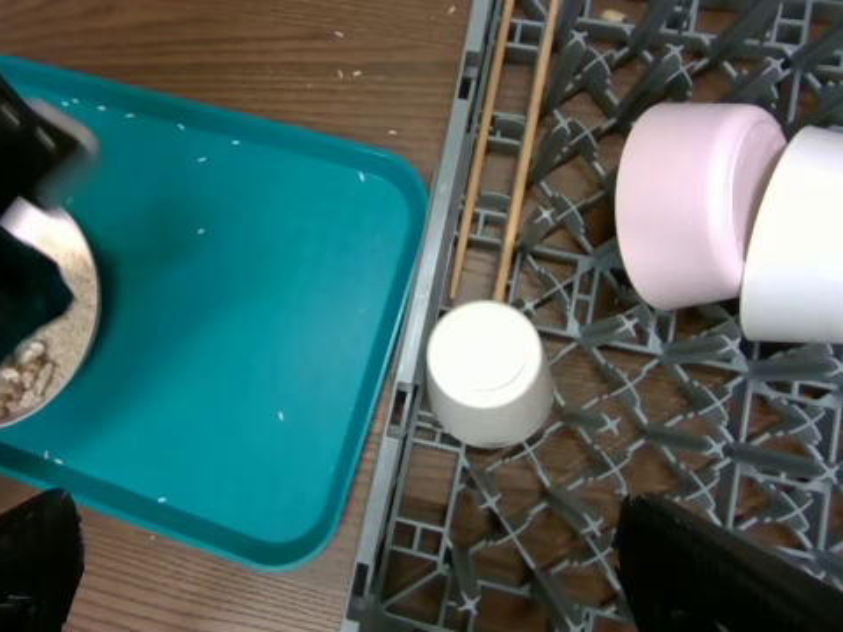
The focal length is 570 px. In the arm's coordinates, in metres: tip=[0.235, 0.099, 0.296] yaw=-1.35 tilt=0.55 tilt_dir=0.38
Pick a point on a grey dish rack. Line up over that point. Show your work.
Grey dish rack: at (754, 429)
Where the gripper would land: (388, 422)
Offset right in the picture ≈ 0.232 m
Offset up in the picture ≈ -0.008 m
Picture right, in the arm's axes = (cos(yaw), sin(yaw)) = (cos(-1.35), sin(-1.35)) = (0.219, -0.976)
Picture up, in the arm's axes = (-sin(yaw), cos(yaw)) = (0.976, 0.219)
Move = offset right × picture right + offset up × picture up = 0.232 × (0.219, -0.976) + (-0.008) × (0.976, 0.219) = (0.043, -0.228) m
Target = tip + move = (0.235, 0.099) + (0.043, -0.228) = (0.278, -0.129) m
Length of the move = √(0.043² + (-0.228)²) = 0.232 m
Lined up before the move (within 0.02 m)? 0.232 ≥ 0.02, so no
